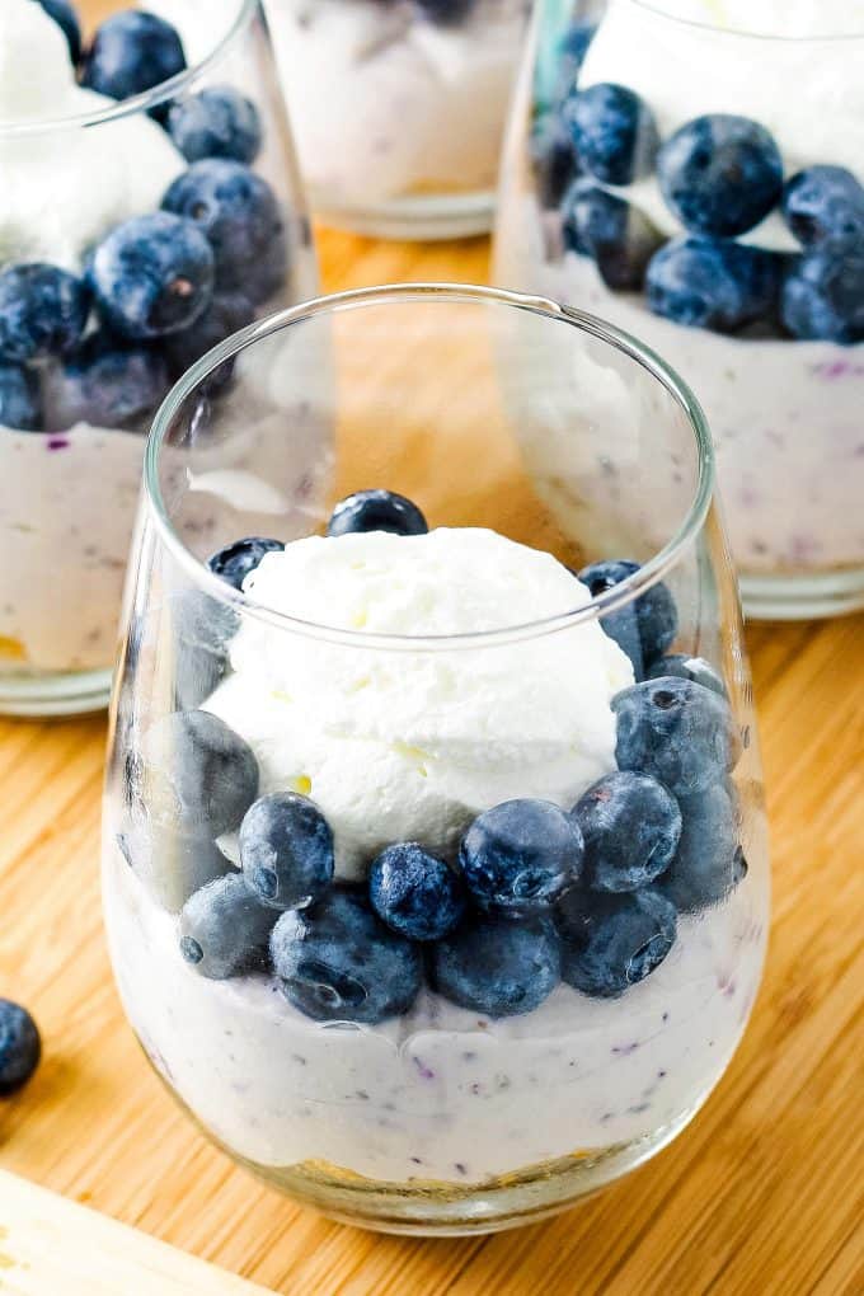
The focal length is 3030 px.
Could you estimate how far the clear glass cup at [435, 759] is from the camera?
35.7 cm
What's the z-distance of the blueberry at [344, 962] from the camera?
35.1 cm
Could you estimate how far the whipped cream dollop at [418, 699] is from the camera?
35.6 cm
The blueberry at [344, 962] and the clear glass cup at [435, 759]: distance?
2.6 cm
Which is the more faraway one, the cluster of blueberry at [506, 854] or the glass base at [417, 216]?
the glass base
